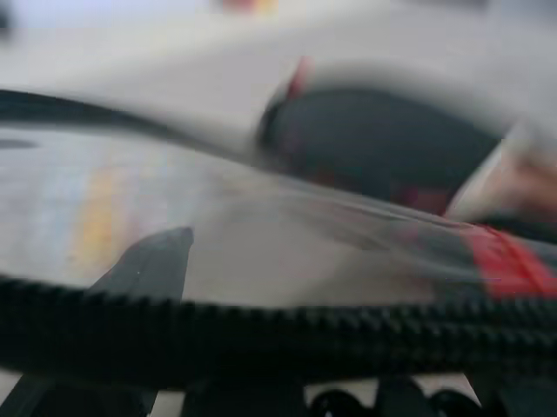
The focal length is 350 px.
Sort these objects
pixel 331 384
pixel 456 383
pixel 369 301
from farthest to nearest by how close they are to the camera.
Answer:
1. pixel 369 301
2. pixel 456 383
3. pixel 331 384

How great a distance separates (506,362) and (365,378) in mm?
36

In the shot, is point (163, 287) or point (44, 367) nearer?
point (44, 367)

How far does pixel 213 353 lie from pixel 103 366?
0.87 inches

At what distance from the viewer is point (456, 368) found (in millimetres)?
68

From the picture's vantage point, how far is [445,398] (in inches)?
2.39

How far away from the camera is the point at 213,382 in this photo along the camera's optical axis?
0.165 feet

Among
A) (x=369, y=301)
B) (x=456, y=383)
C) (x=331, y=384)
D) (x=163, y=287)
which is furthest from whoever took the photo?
(x=369, y=301)

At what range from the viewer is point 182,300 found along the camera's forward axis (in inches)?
3.52

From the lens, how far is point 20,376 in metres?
0.059

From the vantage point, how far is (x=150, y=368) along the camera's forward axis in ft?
0.232

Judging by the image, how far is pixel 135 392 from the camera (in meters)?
0.068

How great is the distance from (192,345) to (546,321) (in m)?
0.078

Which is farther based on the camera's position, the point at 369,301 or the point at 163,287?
the point at 369,301

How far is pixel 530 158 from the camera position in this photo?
20.8cm

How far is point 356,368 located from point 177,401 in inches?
1.52

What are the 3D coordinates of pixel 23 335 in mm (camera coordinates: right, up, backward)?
(-50, -25, -67)

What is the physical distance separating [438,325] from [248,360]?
0.044m

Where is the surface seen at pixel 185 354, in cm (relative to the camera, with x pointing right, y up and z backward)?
(-1.9, -3.1, -7.3)

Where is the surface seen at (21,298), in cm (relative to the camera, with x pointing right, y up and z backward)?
(-6.4, -2.3, -8.6)

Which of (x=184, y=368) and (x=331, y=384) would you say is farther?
(x=184, y=368)

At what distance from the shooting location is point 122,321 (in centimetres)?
7.6

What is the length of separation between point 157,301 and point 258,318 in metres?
0.025
